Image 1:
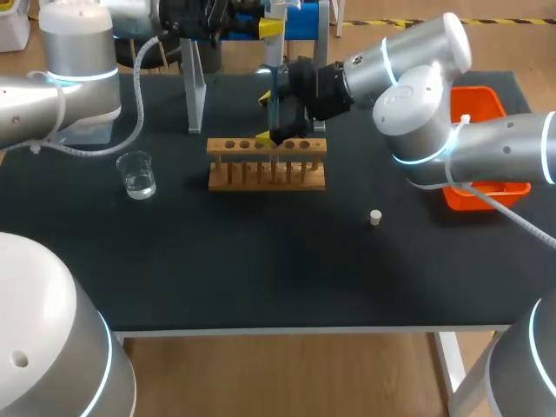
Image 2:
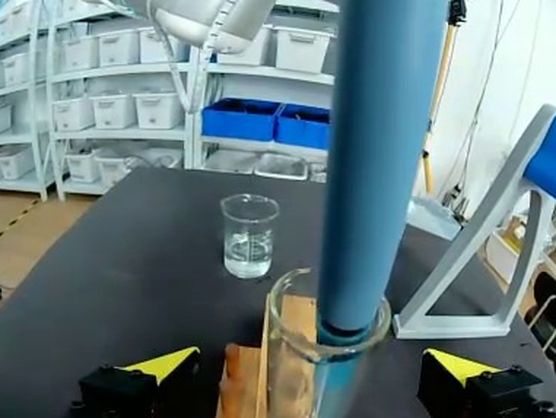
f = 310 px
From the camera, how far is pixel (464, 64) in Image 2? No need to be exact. Somewhere near 1.9 m.
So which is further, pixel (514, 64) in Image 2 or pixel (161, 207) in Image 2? Pixel (514, 64) in Image 2 is the more distant one.
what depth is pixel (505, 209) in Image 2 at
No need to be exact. Its depth is about 0.2 m.
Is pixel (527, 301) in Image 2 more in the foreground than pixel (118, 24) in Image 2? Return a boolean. True
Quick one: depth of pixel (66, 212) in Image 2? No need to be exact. About 1.9 m from the camera.
